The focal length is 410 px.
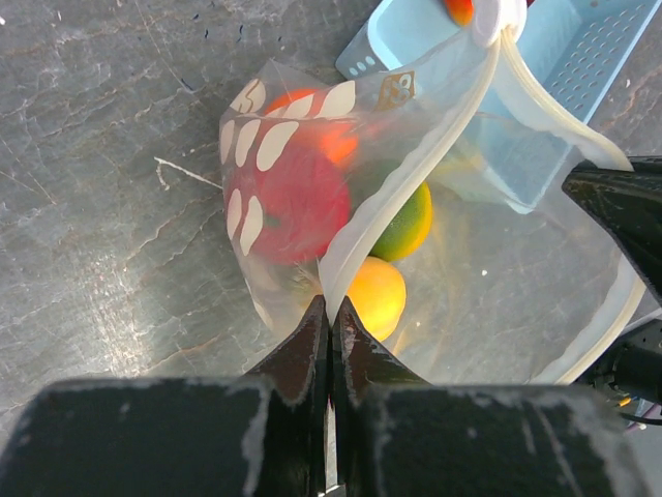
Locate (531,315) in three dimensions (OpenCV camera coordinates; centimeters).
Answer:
(23.1, 8.0, 47.8)

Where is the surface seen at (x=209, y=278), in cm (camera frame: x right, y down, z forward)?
(-10.4, 2.5, 32.7)

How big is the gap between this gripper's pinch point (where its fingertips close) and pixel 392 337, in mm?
269

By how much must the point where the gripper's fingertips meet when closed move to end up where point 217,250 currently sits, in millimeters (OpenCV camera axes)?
(-95, -17, 178)

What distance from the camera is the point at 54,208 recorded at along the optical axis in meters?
0.281

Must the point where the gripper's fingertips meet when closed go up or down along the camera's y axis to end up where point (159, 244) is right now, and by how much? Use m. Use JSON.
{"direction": "up", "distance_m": 0.021}

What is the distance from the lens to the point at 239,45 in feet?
1.049

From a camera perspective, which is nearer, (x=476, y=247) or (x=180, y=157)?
(x=180, y=157)

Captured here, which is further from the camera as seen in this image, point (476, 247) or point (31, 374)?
point (476, 247)

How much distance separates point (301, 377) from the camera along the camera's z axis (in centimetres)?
7.7

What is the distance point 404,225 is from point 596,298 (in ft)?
1.294

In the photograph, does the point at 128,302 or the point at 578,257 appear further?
the point at 578,257

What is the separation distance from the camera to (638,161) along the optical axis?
152 mm

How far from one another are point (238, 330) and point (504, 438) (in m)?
0.329

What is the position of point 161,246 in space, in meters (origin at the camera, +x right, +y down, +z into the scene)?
(-0.136, -0.001, 0.311)

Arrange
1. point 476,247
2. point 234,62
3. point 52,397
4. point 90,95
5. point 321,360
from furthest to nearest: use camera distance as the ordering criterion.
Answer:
point 476,247, point 234,62, point 90,95, point 321,360, point 52,397

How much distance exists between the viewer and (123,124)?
293mm

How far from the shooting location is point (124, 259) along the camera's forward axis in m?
0.301

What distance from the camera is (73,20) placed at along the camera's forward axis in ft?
0.904

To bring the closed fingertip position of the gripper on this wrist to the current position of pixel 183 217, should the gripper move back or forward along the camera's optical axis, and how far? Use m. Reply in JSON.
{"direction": "forward", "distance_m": 0.166}

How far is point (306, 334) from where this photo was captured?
103mm

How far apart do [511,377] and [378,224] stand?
0.430 m

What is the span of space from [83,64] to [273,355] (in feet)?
0.960

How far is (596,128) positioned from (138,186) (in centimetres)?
51.9

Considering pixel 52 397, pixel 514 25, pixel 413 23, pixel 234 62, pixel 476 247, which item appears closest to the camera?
pixel 52 397

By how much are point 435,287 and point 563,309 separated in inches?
7.89

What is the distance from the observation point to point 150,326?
0.313m
